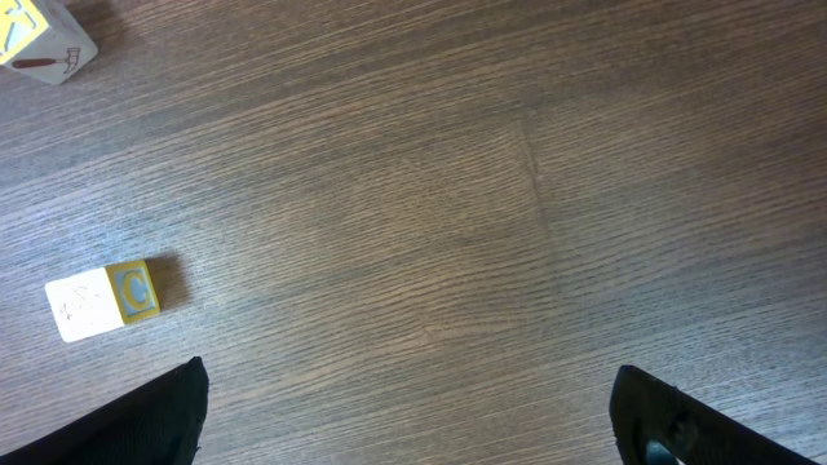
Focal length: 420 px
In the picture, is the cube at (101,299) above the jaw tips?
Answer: Yes
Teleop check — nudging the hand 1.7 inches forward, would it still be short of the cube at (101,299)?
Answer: Yes
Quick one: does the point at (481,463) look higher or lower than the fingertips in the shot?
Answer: Lower
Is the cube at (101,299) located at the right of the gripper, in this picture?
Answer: No
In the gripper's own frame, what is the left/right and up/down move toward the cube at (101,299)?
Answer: 5.7 inches left / 1.5 inches down
